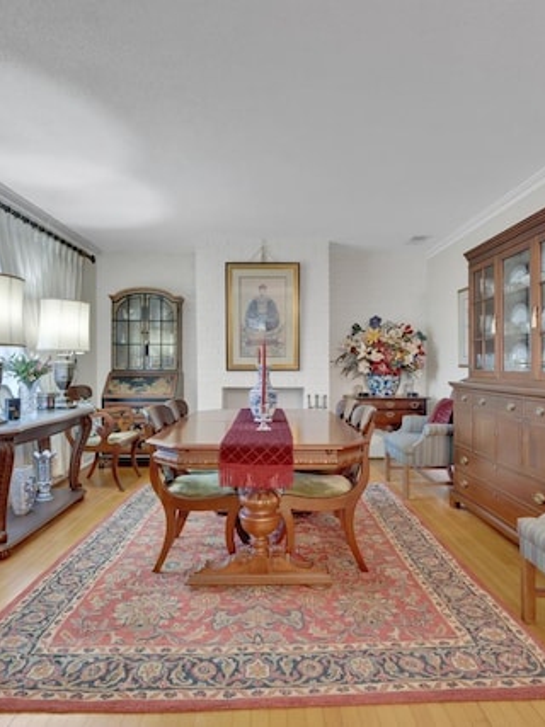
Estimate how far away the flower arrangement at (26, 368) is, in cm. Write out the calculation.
Endpoints: (3, 368), (50, 368)
True size ≈ 35.4 cm
Size in pixels = 50 - 3 = 47 px
Focal length ≈ 500 px
Depth = focal length × true size / size in pixels = 500 × 35.4 / 47 = 376.6 cm
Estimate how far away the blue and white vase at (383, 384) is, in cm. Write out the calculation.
Endpoints: (366, 384), (399, 385)
True size ≈ 38.2 cm
Size in pixels = √((399 - 366)² + (385 - 384)²) = 33 px
Depth = focal length × true size / size in pixels = 500 × 38.2 / 33 = 578.8 cm
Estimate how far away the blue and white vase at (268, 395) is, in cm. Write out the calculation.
Endpoints: (266, 368), (271, 418)
True size ≈ 32.4 cm
Size in pixels = √((271 - 266)² + (418 - 368)²) = 50 px
Depth = focal length × true size / size in pixels = 500 × 32.4 / 50 = 324.0 cm
